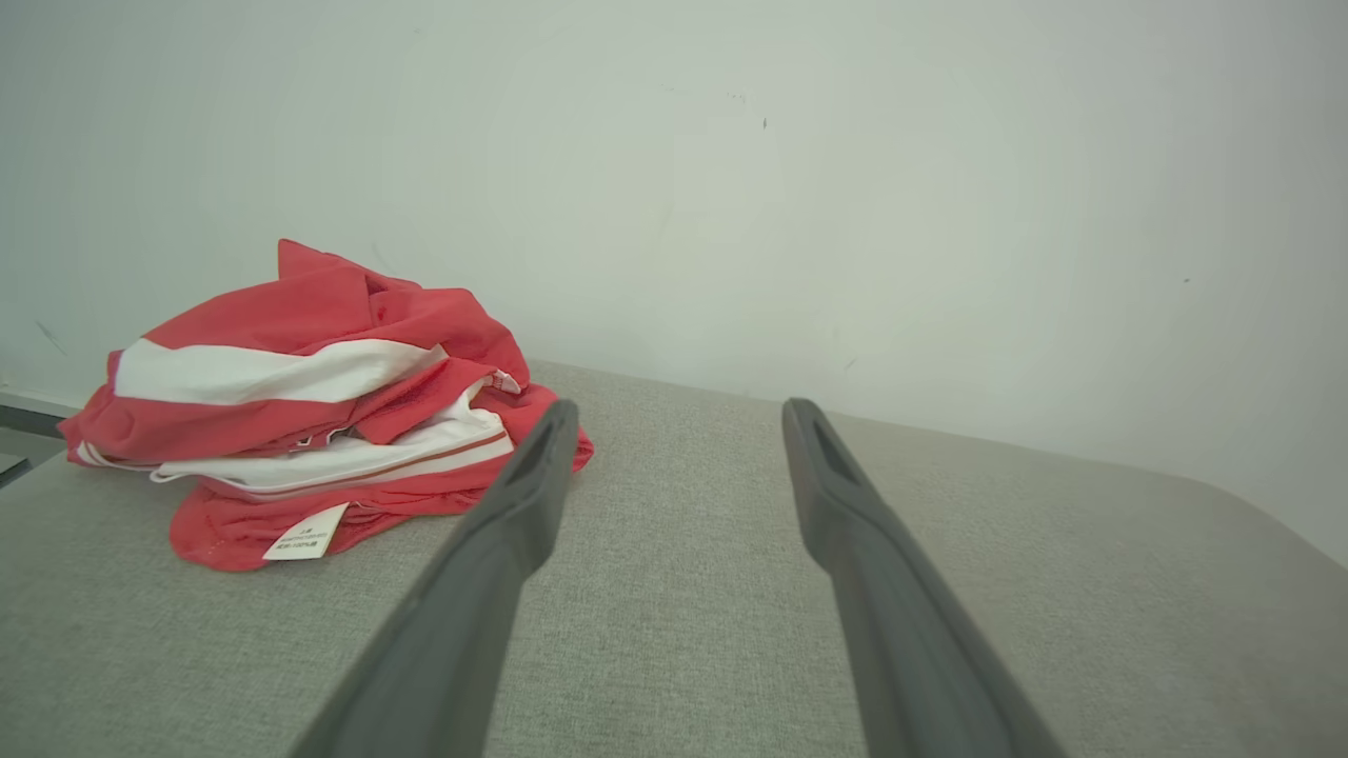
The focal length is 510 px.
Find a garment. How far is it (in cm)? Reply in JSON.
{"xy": [330, 391], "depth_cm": 24.2}
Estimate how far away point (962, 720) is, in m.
0.054
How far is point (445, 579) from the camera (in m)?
0.066
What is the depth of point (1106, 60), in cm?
51.5
